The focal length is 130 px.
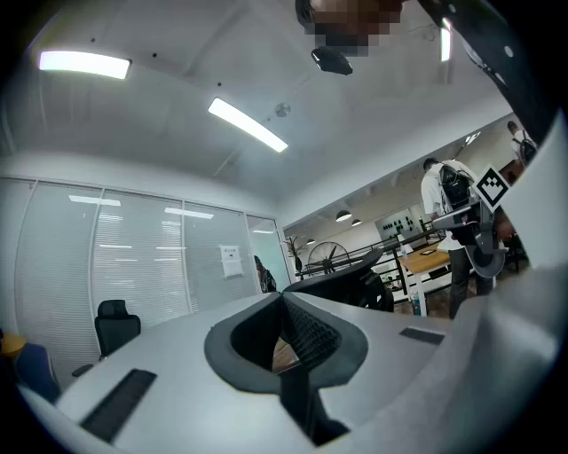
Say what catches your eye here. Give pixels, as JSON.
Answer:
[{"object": "chair", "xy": [342, 283]}]

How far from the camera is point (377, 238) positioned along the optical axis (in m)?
3.587

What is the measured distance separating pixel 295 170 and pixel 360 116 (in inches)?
72.39

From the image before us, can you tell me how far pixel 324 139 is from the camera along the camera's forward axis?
2469 millimetres

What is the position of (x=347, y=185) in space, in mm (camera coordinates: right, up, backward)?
(1199, 773, -2299)

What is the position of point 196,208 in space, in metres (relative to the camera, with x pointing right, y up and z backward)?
(-1.165, 0.245, -1.609)

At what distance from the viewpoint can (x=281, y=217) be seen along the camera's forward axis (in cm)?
313.8

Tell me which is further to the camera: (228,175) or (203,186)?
(228,175)

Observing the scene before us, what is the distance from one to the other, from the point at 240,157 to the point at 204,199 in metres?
1.192

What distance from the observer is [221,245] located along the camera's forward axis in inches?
68.55

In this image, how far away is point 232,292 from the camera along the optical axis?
1.610 metres

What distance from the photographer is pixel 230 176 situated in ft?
7.528

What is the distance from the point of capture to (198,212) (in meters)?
1.618

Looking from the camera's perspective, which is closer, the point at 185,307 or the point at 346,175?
the point at 185,307

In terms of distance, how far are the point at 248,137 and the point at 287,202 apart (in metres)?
1.603

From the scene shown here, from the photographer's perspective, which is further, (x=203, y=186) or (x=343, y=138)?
(x=343, y=138)

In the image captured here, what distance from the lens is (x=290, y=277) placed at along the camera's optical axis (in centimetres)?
257.7

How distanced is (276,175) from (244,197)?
3.704ft
